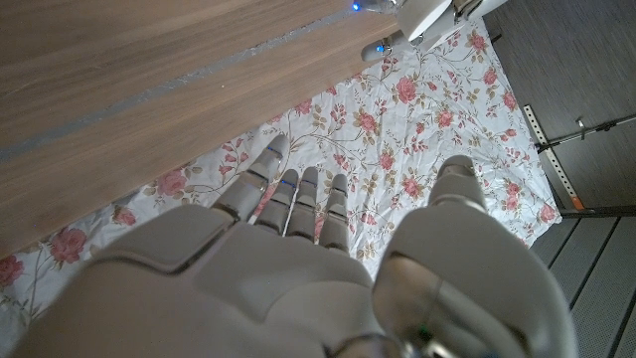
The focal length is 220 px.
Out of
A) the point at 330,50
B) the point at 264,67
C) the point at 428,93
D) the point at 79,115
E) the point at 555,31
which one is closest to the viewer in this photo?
the point at 79,115

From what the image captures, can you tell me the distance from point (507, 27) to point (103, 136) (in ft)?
7.592

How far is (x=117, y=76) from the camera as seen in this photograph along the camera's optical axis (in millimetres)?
228

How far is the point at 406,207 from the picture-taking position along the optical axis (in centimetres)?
68.5

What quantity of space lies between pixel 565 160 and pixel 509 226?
4.445 feet

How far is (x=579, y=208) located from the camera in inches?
64.17

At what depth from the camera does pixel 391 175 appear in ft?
2.239

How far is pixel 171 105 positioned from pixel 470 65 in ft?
3.323

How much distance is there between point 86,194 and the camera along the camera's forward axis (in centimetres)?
36.9

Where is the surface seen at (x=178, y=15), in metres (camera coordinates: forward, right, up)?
(0.213, -0.138, 0.153)

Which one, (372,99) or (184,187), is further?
(372,99)

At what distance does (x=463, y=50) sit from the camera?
0.854m

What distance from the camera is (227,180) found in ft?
1.752

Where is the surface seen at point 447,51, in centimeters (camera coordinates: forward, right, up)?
(82.9, 47.3, 47.0)

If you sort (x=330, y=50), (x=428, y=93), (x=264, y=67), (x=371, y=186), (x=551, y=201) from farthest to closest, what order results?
(x=551, y=201) > (x=428, y=93) > (x=371, y=186) > (x=330, y=50) > (x=264, y=67)

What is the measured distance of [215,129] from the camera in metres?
0.449

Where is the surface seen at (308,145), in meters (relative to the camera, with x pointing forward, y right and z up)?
(0.611, -0.036, 0.105)

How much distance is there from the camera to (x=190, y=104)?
0.336 meters

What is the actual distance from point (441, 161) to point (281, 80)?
1.943ft

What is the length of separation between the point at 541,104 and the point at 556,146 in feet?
0.988

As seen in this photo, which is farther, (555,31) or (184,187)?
(555,31)

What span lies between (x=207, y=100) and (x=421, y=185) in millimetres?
634

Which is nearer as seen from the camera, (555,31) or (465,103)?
(465,103)
